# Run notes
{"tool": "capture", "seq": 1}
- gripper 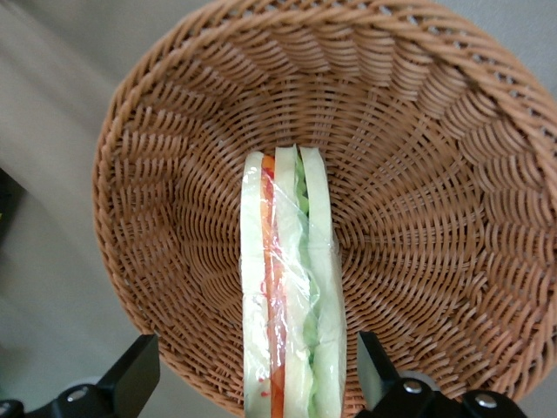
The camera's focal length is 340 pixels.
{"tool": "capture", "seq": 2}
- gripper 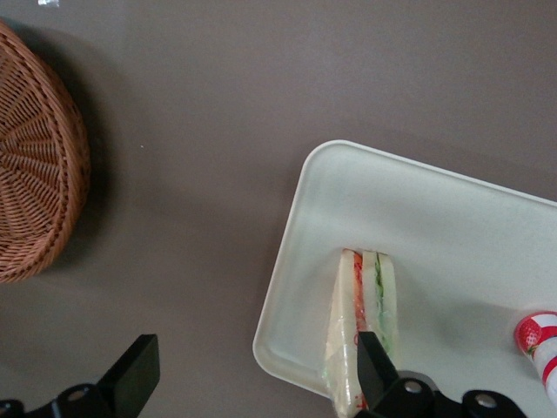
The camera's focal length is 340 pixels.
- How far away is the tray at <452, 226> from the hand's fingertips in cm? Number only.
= 21.8
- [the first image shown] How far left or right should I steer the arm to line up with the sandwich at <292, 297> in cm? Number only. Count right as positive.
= 1.8
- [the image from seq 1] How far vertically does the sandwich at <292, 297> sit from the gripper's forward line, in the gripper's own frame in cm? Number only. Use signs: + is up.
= 0.9
